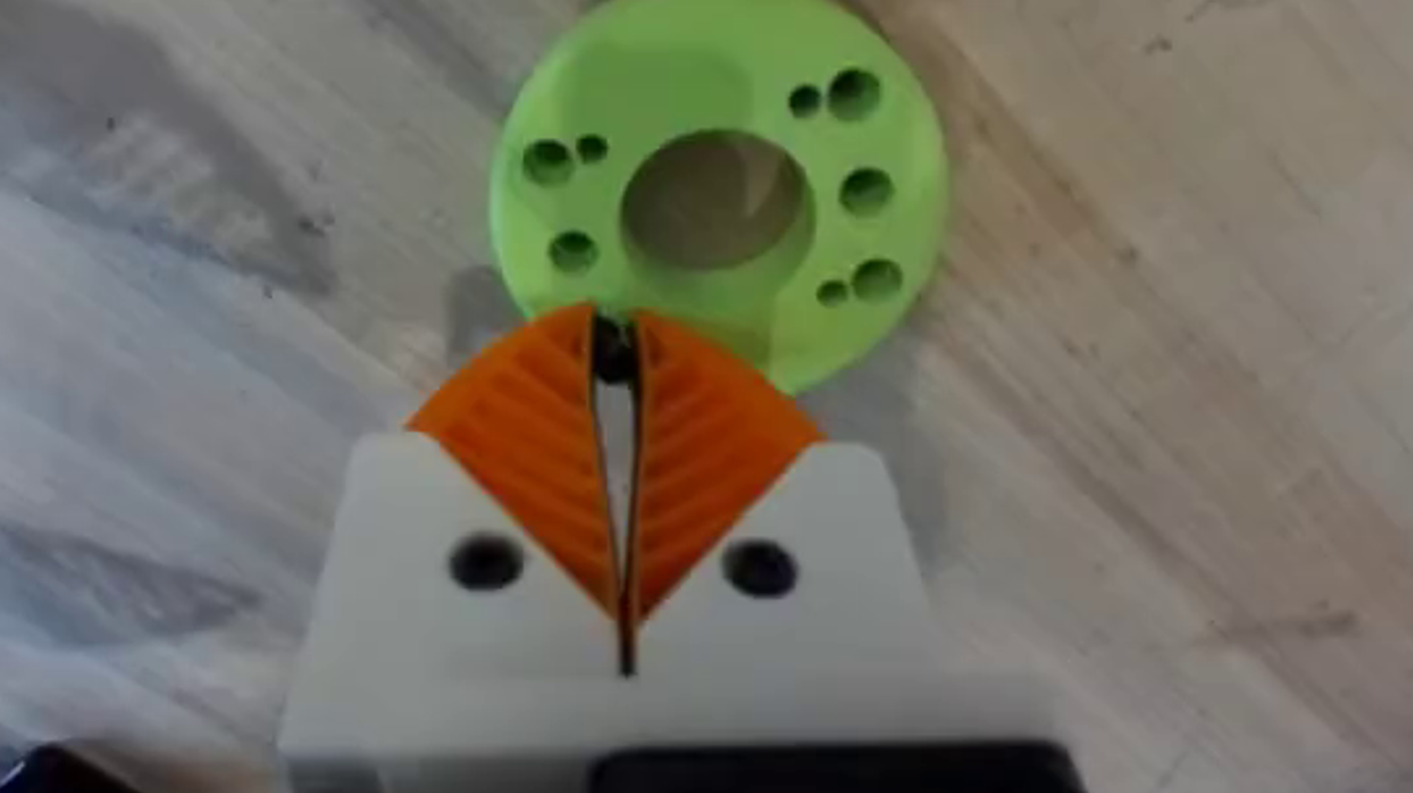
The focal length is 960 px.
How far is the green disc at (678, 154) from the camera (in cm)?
18.3
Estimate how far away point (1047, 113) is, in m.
0.194
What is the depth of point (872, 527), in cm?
12.4
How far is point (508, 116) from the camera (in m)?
0.196
